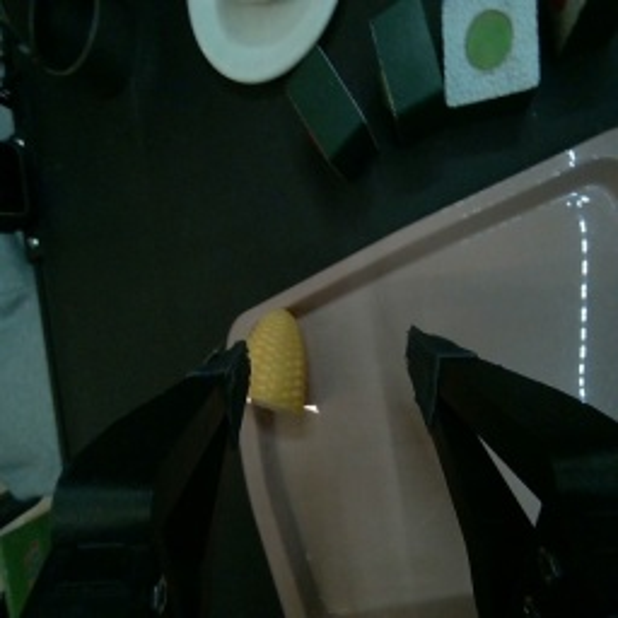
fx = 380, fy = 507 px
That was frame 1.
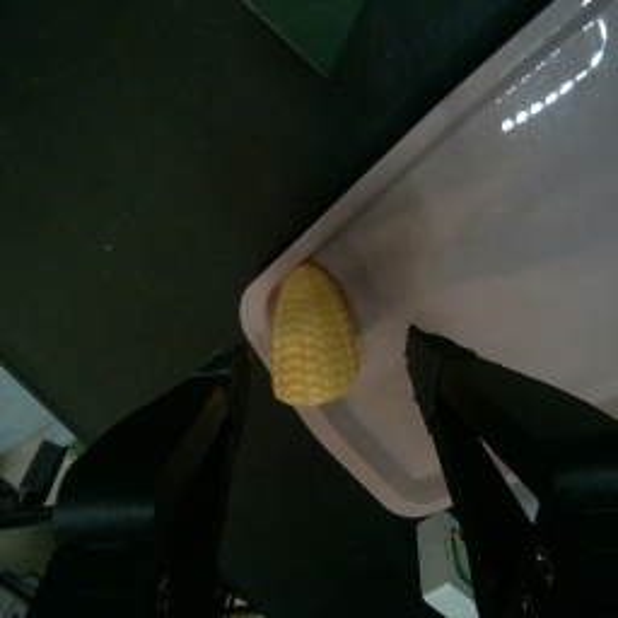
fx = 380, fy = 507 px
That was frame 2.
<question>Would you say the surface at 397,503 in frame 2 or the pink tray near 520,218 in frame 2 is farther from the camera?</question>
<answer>the surface at 397,503 in frame 2</answer>
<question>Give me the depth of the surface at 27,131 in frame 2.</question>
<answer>16.2 cm</answer>
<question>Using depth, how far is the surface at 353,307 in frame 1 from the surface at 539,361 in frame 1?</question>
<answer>9.0 cm</answer>
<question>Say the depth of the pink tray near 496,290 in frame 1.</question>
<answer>18.2 cm</answer>
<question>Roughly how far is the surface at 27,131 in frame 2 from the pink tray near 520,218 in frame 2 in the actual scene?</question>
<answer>20.7 cm</answer>
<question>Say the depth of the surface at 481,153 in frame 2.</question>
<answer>14.0 cm</answer>
